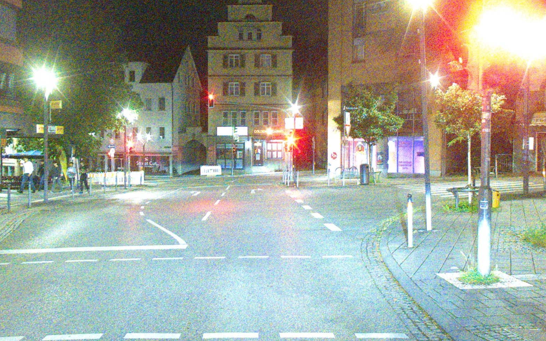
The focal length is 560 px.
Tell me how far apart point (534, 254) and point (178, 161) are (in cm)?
5624

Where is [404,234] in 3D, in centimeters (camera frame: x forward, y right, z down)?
(1148, 269, 125)

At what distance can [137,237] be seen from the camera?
1191cm

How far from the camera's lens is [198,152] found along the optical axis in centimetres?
6989

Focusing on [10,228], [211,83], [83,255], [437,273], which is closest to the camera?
[437,273]

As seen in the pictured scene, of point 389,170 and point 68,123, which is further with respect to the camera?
point 389,170

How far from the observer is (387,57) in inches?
1522

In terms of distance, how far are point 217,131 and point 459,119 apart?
4826 cm

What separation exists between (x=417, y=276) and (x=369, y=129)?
2470 cm

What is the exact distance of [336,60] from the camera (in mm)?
41517

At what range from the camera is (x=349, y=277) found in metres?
7.56

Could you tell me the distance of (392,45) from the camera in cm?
3412

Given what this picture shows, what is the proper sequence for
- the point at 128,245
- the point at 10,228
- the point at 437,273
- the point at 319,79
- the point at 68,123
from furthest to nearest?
the point at 319,79 → the point at 68,123 → the point at 10,228 → the point at 128,245 → the point at 437,273

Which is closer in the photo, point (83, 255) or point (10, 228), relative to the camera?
point (83, 255)

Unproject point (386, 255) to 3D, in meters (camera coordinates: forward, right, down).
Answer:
(9.23, 1.87, 1.32)

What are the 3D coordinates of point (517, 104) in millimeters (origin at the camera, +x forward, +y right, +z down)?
(34050, 14781, -3839)

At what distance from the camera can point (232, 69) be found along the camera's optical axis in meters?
62.2

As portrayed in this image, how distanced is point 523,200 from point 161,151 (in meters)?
48.7

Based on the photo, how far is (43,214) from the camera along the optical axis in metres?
18.8

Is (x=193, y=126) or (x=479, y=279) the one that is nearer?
(x=479, y=279)

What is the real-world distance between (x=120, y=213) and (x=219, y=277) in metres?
11.2

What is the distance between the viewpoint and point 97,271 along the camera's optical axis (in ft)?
26.5

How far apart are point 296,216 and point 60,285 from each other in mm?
9699
